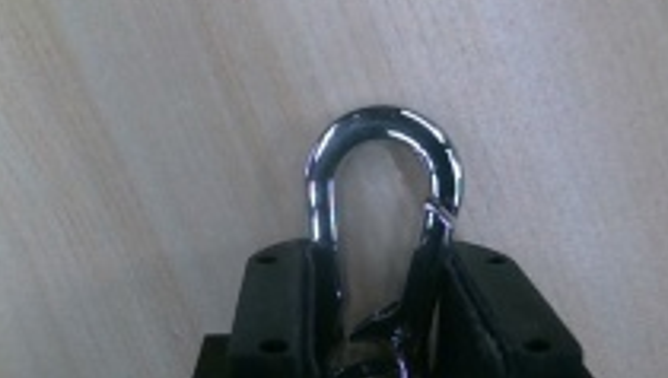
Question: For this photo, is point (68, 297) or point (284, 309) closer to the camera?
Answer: point (284, 309)

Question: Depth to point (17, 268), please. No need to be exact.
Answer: roughly 4 inches

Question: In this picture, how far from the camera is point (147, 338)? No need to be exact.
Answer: roughly 4 inches

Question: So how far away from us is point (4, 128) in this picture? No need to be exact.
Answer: roughly 4 inches

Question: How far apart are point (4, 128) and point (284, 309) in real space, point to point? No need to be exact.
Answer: roughly 2 inches

